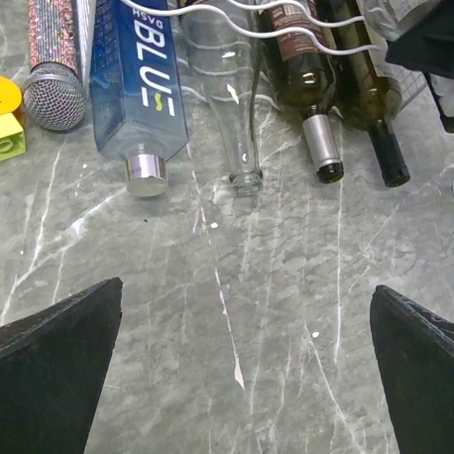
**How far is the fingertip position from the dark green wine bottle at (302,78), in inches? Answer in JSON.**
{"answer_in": 14.2}

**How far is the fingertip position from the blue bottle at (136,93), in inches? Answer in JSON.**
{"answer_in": 9.9}

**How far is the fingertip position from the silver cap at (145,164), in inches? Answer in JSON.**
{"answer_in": 8.9}

